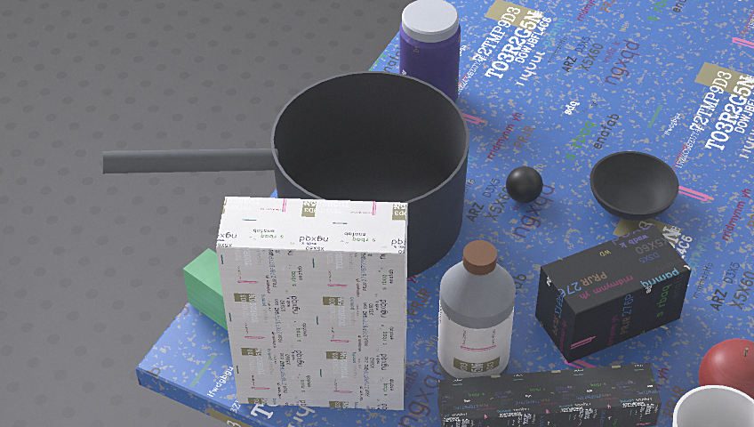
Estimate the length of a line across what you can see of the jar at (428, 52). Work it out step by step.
True span ≈ 6.6 cm
Edge pixels: (399, 52), (459, 52)
Apparent span = 459 - 399 = 60 px
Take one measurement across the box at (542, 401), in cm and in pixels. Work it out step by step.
True span ≈ 20.2 cm
Edge pixels: (439, 410), (658, 393)
Apparent span = sqrt((658 - 439)^2 + (410 - 393)^2) = 220 px
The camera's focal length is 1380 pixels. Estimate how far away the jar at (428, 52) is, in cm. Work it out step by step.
Depth = focal length * true span / apparent span = 1380 * 6.6 / 60 = 151.8 cm
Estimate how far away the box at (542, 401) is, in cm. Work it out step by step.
Depth = focal length * true span / apparent span = 1380 * 20.2 / 220 = 126.7 cm
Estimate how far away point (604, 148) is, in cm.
153.8
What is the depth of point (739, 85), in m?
1.607
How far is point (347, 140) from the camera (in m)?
1.519
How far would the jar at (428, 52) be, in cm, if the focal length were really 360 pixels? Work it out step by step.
Depth = focal length * true span / apparent span = 360 * 6.6 / 60 = 39.6 cm
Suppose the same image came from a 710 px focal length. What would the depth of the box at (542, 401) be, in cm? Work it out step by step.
Depth = focal length * true span / apparent span = 710 * 20.2 / 220 = 65.2 cm
